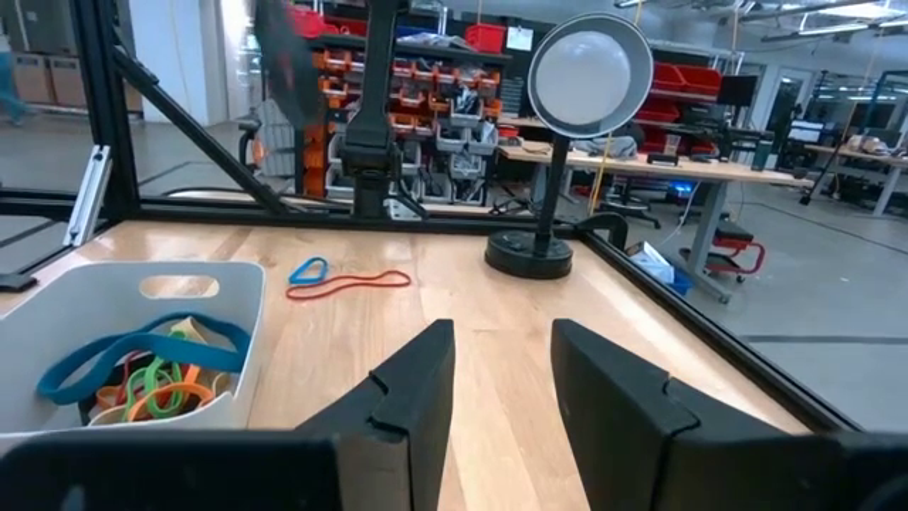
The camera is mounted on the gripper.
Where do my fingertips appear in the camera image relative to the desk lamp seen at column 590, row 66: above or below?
below
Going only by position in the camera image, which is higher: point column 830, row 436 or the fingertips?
the fingertips
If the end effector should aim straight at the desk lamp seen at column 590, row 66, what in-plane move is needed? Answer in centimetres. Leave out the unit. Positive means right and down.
12.4, -7.3
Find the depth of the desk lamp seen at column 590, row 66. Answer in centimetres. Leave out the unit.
46.2
